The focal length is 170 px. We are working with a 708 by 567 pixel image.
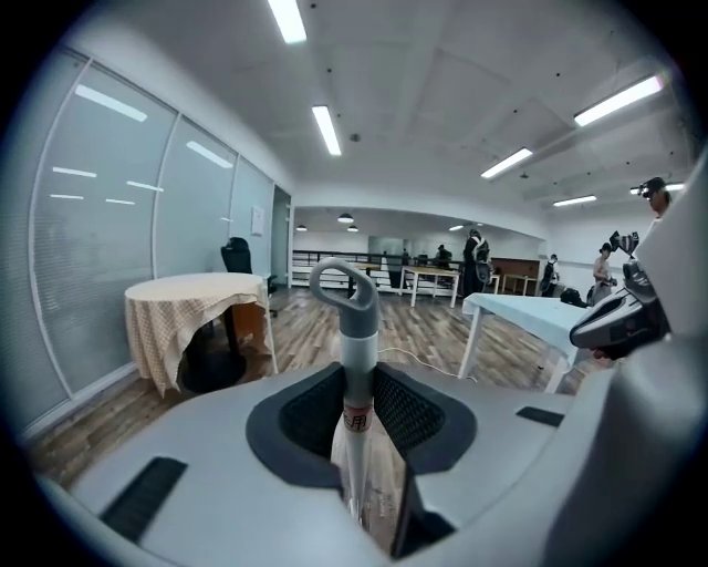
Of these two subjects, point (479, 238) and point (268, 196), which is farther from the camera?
point (479, 238)

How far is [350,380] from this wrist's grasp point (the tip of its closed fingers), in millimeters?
22

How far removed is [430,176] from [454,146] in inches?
41.99

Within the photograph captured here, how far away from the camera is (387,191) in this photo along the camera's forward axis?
378.6 centimetres

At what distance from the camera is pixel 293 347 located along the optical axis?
5.211 ft

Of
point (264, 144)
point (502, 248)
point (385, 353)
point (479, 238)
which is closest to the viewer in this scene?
point (385, 353)

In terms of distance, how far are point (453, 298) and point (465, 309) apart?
2.49m

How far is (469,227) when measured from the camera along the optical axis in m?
4.89

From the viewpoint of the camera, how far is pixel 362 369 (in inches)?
3.61

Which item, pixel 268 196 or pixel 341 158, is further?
pixel 341 158

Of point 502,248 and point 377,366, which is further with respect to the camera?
point 502,248

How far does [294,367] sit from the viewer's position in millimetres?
1294

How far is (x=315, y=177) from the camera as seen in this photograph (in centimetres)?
378.2

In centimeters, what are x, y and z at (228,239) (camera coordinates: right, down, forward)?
(-176.0, -57.9, 194.1)

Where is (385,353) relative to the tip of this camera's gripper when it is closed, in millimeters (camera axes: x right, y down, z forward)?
(285, 674, 1486)

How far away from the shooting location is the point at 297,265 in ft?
15.51

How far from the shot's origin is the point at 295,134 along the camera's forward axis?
2.32 meters

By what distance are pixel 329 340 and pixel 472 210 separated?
4.67 metres

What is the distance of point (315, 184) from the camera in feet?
12.54

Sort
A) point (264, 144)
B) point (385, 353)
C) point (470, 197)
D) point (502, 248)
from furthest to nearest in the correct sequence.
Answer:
1. point (502, 248)
2. point (470, 197)
3. point (264, 144)
4. point (385, 353)

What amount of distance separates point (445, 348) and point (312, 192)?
14.052 feet

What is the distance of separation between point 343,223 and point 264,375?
15.492 feet

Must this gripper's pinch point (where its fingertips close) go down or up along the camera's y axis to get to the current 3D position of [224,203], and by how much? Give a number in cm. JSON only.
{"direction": "up", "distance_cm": 108.8}

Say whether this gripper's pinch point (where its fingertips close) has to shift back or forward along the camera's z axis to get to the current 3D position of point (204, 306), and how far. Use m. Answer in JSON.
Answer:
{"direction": "forward", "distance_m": 0.522}

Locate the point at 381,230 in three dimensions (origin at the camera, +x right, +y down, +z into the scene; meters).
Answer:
(0.764, -1.577, 5.022)

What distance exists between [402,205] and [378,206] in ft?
1.90

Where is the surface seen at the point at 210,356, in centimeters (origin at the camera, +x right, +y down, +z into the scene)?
(-133.9, 68.4, 117.6)
